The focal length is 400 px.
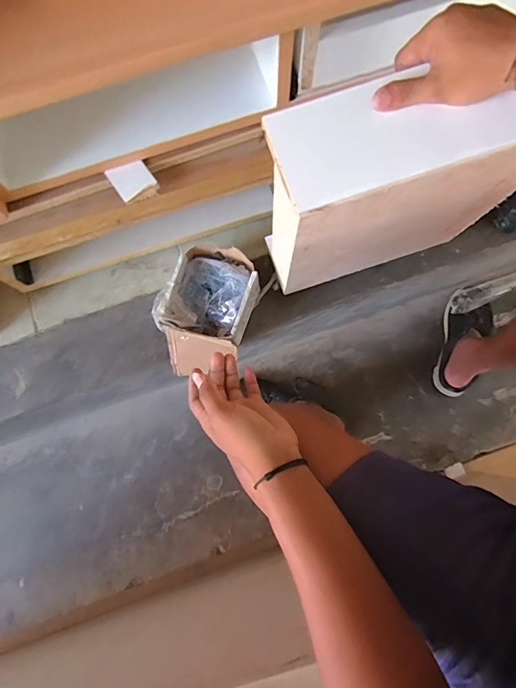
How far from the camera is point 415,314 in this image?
38.37 inches

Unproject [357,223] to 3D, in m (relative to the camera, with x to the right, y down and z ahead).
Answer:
(0.108, -0.131, 0.430)

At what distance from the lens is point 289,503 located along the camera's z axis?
0.348m

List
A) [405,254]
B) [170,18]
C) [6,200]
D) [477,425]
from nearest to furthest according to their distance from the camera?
[170,18] → [6,200] → [405,254] → [477,425]

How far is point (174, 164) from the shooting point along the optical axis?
0.548 meters

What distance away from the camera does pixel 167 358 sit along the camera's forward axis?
736 mm

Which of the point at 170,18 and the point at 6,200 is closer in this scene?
the point at 170,18

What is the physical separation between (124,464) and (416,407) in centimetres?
69.9

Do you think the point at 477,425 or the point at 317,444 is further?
the point at 477,425

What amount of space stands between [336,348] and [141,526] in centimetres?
60.3

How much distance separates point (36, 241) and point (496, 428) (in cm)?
99.1

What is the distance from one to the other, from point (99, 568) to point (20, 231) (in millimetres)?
723

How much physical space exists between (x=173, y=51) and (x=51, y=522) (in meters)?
0.965

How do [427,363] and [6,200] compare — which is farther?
[427,363]

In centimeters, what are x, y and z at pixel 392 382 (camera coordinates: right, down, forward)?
(31.8, 9.1, 94.0)

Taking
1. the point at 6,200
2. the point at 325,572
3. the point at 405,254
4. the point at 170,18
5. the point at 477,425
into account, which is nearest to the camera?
the point at 325,572

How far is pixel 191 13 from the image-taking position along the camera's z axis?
38.2 centimetres

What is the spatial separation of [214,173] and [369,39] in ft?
0.825

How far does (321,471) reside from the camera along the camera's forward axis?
1.344ft

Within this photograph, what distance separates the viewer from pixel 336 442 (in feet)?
1.485

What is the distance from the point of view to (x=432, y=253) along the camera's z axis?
0.737 metres

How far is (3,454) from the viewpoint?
3.165 ft

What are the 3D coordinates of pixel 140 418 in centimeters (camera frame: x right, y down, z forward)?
(-27.7, 17.7, 93.6)
